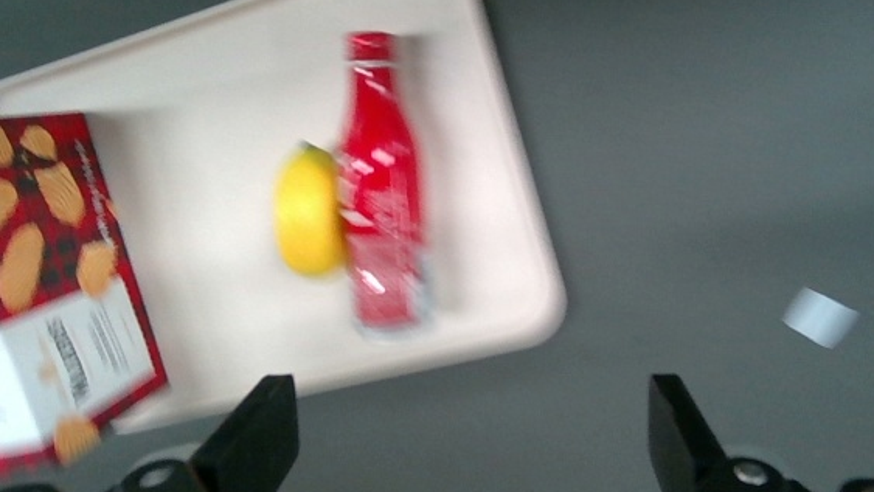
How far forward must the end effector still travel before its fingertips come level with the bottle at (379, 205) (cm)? about 20.7 cm
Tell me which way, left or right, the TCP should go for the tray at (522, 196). right
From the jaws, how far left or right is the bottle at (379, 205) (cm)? 6.6 cm to the left
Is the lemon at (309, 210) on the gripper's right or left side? left
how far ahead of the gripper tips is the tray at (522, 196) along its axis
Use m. about 0.244 m
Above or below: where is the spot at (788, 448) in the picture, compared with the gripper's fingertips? below
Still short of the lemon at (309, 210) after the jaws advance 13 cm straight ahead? yes
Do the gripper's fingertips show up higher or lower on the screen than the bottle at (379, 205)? lower
